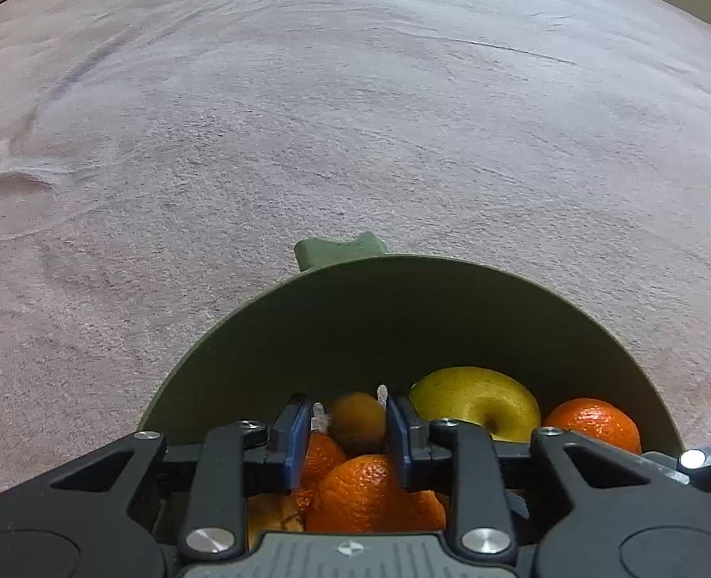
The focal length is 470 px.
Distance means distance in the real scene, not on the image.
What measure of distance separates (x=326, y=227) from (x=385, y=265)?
12.3 cm

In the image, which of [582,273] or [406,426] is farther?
[582,273]

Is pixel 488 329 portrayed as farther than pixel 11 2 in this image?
No

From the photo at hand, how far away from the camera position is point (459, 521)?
6.6 centimetres

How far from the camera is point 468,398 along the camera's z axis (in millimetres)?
158

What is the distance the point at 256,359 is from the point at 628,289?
25.3 centimetres

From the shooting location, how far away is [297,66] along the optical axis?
0.42m

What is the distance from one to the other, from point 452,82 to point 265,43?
202 millimetres

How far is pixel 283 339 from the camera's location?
165 millimetres

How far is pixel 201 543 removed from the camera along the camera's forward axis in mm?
60

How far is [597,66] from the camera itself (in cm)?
51.7

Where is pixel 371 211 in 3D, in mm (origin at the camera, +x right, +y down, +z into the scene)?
(11, -50, 299)

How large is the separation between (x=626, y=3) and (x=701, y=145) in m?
0.69

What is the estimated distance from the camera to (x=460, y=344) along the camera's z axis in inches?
7.30

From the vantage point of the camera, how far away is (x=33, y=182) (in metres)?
0.29

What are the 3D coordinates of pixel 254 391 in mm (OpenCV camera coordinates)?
(-35, 35, 158)

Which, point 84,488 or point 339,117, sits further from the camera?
point 339,117

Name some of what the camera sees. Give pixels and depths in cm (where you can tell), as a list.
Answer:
- dark green bowl [398,300]: 17.7 cm
- pinkish-grey bedspread [347,93]: 39.0 cm
- yellow apple [479,404]: 15.6 cm
- orange [366,492]: 12.5 cm
- small brown kiwi [357,420]
